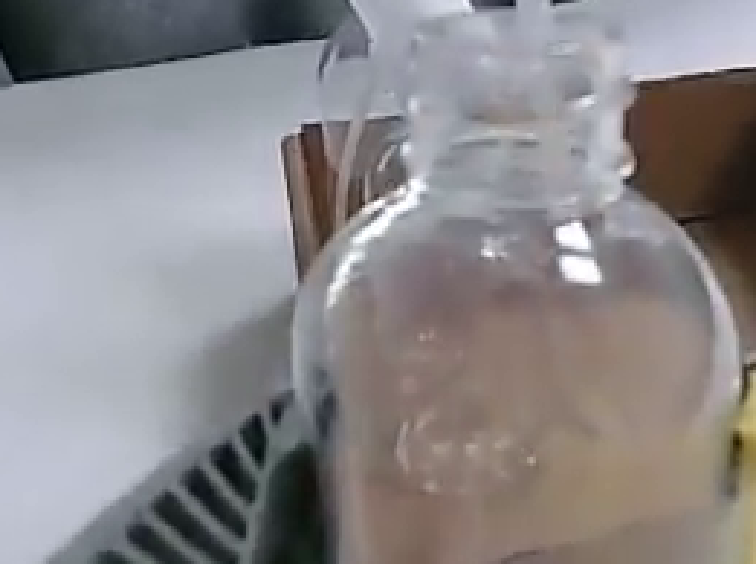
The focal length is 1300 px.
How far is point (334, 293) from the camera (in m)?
0.116
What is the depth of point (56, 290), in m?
0.378
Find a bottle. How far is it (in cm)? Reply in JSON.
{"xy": [519, 362], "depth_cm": 11.0}
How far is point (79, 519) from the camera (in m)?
0.310
